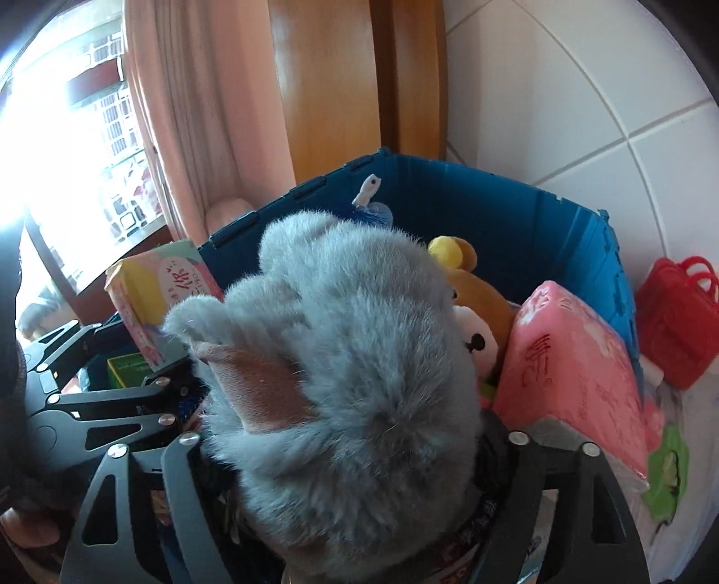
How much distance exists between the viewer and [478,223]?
0.42 metres

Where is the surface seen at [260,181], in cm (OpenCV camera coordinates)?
(-40.1, -53.5, 106.8)

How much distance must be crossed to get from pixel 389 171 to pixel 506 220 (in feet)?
0.70

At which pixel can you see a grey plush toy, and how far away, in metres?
[341,360], 0.068 metres

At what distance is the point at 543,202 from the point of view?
0.33 meters

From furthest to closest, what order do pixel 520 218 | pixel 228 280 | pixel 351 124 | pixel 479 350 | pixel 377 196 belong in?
pixel 351 124, pixel 377 196, pixel 520 218, pixel 228 280, pixel 479 350

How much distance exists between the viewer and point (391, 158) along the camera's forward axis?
433mm

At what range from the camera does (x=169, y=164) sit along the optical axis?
2.448 ft

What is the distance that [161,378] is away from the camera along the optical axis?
10.7 cm

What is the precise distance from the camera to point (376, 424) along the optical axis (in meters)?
0.06

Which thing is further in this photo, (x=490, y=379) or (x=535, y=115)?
(x=535, y=115)

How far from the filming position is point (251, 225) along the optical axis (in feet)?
0.92

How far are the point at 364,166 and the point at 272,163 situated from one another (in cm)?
74.0

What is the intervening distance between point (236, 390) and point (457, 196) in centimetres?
45.4

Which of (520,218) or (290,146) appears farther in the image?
(290,146)

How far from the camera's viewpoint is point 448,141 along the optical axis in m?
0.56

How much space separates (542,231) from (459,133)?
0.34 metres

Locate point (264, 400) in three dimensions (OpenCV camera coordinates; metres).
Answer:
(-0.023, 0.025, 0.067)
